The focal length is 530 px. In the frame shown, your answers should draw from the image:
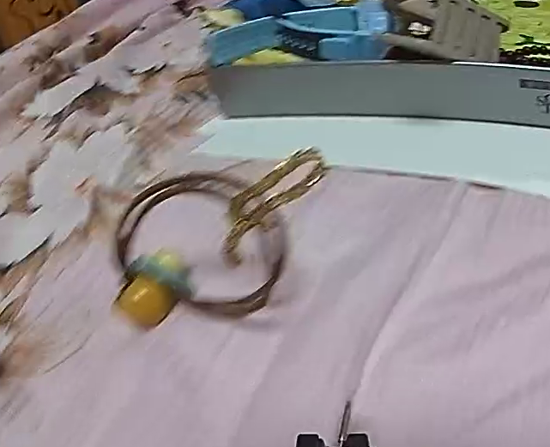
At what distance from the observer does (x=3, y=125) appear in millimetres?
399

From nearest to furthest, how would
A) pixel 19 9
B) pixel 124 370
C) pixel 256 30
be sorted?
pixel 124 370
pixel 256 30
pixel 19 9

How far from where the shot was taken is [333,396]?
14.5cm

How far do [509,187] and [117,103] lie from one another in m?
0.28

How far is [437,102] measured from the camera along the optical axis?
0.794ft

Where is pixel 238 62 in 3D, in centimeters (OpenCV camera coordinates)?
(-2.2, -9.4, 29.8)

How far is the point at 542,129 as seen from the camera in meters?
0.22

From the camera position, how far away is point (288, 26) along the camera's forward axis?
29.1 centimetres

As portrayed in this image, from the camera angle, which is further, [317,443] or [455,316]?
[455,316]

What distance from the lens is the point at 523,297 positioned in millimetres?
154

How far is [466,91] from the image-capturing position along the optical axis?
23.0 cm

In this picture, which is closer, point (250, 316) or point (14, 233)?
point (250, 316)

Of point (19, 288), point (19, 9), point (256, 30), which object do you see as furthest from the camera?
point (19, 9)

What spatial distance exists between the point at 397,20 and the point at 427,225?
11.4 centimetres

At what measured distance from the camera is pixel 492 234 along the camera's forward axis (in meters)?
0.18

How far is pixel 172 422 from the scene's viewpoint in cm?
15.1

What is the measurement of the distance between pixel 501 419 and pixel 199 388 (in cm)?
9.2

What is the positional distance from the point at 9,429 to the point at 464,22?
0.815 feet

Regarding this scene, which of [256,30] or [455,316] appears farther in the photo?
[256,30]

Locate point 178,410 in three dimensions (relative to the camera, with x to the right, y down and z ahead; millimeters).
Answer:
(-31, 57, 154)

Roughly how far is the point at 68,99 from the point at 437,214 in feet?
1.10

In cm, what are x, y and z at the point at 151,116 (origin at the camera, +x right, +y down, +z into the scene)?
(-8.0, -7.1, 33.3)

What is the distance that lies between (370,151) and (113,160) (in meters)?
0.15
